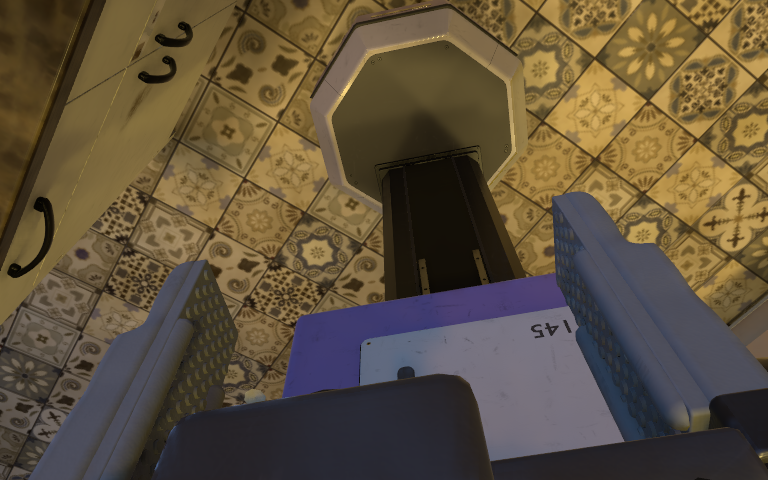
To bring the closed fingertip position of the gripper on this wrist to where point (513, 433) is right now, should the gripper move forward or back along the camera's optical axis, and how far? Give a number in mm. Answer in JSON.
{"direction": "forward", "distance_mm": 215}

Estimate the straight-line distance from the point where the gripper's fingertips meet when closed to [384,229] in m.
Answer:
0.93

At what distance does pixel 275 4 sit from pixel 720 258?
1.52 metres

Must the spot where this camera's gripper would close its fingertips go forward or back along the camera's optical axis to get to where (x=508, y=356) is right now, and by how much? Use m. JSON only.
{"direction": "forward", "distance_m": 0.278}

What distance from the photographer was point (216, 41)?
4.314ft

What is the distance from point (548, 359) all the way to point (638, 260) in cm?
33.0

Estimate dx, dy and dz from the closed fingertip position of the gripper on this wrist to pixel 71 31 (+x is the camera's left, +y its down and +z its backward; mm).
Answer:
(261, -182, -306)

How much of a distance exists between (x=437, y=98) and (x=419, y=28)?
0.495 ft

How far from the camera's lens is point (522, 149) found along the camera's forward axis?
1.33 m

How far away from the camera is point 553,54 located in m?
1.43

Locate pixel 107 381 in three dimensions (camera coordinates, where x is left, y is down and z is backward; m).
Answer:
(0.057, 0.029, -0.115)

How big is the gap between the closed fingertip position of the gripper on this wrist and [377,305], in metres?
0.38

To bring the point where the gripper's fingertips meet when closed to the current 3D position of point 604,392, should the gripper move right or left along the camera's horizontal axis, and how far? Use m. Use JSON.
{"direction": "right", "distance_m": 0.047}

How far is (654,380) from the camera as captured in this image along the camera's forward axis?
0.09 meters

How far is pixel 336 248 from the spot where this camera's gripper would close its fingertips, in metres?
1.56

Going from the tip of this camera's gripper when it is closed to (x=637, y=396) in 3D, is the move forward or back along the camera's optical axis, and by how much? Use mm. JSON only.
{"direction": "back", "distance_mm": 52}

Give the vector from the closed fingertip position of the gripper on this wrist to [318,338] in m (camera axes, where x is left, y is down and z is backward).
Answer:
(0.060, 0.081, -0.346)

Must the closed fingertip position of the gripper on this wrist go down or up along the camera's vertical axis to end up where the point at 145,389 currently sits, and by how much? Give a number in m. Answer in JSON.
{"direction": "down", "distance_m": 0.022}

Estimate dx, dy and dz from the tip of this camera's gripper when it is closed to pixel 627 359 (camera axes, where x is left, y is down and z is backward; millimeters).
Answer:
(-43, 13, 59)

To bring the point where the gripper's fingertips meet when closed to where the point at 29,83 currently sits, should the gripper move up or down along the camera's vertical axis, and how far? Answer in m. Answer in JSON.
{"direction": "up", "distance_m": 0.145}
